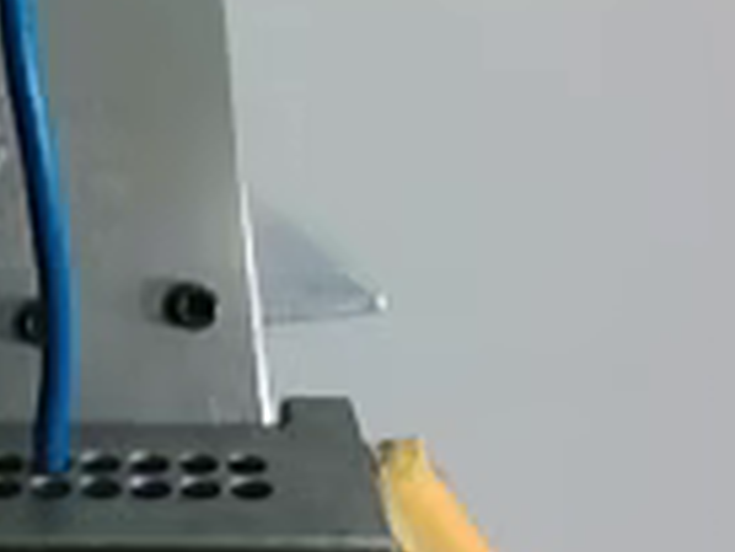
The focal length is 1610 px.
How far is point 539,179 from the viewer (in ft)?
1.212

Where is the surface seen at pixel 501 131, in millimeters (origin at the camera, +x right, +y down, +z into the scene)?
(29, -32, 366)

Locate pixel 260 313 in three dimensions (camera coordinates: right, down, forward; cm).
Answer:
(-2.3, 0.8, 34.8)

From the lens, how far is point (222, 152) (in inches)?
12.66

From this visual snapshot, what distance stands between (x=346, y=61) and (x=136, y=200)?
0.062 m

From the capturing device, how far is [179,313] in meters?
0.320

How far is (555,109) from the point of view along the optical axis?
1.214 ft

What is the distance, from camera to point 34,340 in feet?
1.018

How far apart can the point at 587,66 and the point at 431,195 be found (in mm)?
46

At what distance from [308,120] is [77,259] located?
64 mm

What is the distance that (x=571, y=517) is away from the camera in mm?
378

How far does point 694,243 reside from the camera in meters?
0.384

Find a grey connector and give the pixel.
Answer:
(88, 517)

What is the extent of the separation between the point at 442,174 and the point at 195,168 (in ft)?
0.211

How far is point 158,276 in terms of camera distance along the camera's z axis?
1.044 ft
